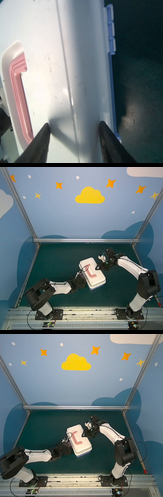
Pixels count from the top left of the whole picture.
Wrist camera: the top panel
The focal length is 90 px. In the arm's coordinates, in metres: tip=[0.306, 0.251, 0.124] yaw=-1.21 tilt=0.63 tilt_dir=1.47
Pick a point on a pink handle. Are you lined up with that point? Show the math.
Pink handle: pixel (20, 98)
Spot straight below the gripper: (71, 129)
Error right in the image ≈ -0.072 m
Error up in the image ≈ 0.018 m
Image right, in the arm's axes = (cos(yaw), sin(yaw)) = (cos(-1.21), sin(-1.21)) = (0.353, -0.936)
Image up, in the arm's axes = (-sin(yaw), cos(yaw)) = (0.936, 0.353)
Move = error right × image right + error up × image up = -0.072 × (0.353, -0.936) + 0.018 × (0.936, 0.353) = (-0.009, 0.074) m
New position = tip + move = (0.306, 0.251) + (-0.009, 0.074) = (0.297, 0.325) m
Length of the move = √((-0.009)² + 0.074²) = 0.075 m
Lined up (within 0.02 m)? 0.075 ≥ 0.02, so no
